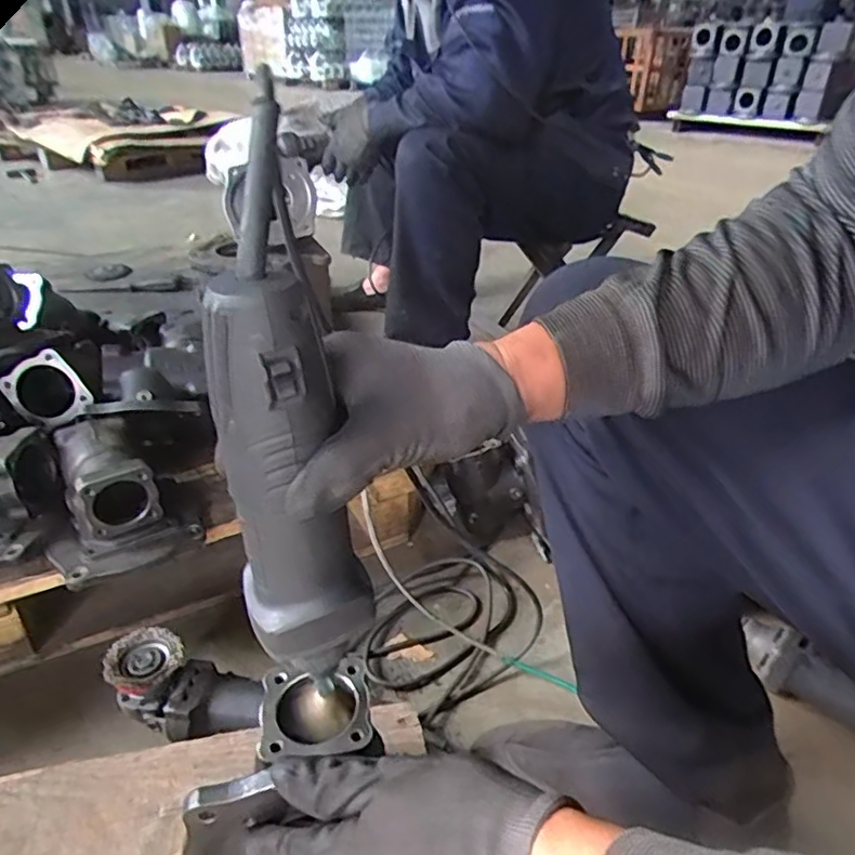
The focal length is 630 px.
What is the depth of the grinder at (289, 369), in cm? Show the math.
Edges: (258, 77), (359, 638)
True span: about 27.7 cm
Apparent span = sqrt((359 - 258)^2 + (638 - 77)^2) = 570 px
Distance from the camera = focal length * true span / apparent span = 630 * 27.7 / 570 = 30.6 cm
